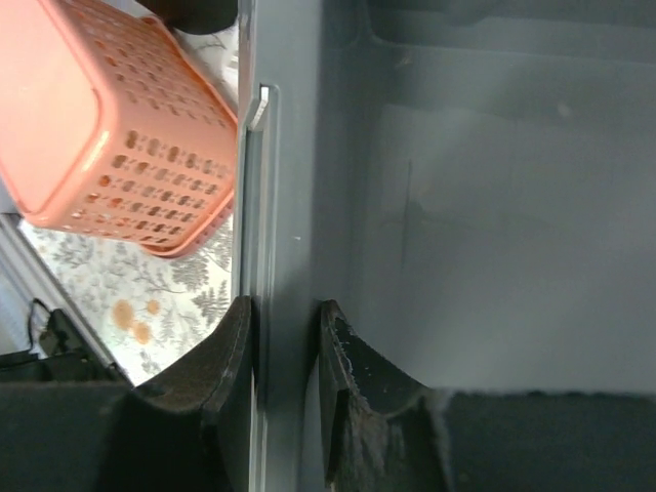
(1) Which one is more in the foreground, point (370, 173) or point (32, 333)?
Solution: Point (370, 173)
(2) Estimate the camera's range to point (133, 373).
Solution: 54.7 cm
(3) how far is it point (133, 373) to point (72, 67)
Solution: 37.2 cm
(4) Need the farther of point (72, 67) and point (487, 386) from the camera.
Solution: Point (72, 67)
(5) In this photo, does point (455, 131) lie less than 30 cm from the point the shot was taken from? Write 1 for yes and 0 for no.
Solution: 1
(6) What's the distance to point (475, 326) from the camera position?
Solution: 22.0 cm
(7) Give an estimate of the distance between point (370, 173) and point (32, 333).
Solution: 65.1 cm
